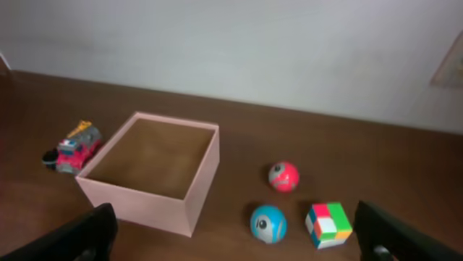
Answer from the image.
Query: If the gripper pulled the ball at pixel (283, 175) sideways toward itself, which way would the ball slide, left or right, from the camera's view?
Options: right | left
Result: left
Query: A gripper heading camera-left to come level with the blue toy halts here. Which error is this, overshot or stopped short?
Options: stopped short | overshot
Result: overshot
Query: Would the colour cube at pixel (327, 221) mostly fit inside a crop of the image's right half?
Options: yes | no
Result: yes
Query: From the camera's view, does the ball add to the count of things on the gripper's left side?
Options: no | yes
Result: no
